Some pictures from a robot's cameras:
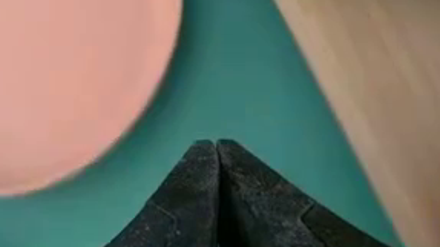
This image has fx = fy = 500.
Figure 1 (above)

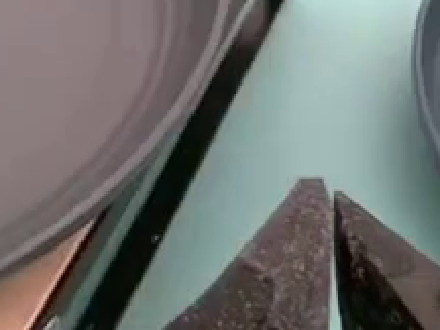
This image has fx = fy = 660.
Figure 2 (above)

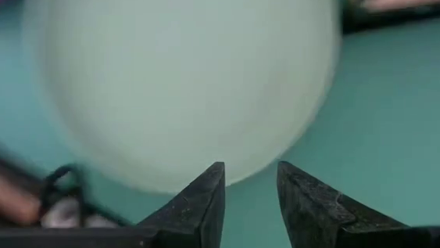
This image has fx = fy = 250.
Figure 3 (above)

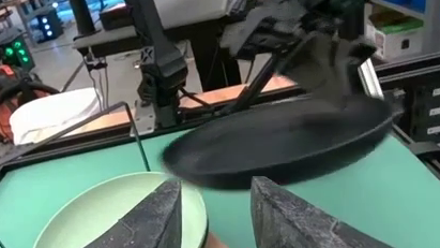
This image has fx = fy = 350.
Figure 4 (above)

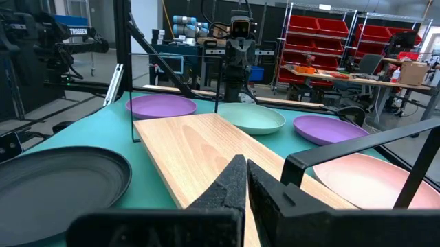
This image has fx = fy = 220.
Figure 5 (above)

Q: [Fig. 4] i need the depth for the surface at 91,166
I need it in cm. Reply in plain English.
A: Somewhere near 64.1 cm.
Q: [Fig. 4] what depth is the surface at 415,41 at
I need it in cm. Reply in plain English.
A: Maybe 260.7 cm.
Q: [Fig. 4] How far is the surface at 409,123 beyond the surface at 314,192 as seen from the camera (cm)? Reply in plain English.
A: The surface at 409,123 is 25.1 cm farther back.
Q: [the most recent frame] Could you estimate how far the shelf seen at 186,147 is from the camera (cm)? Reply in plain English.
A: 37.4 cm.
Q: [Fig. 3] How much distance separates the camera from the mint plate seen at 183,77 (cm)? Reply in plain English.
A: 17.2 cm or so.
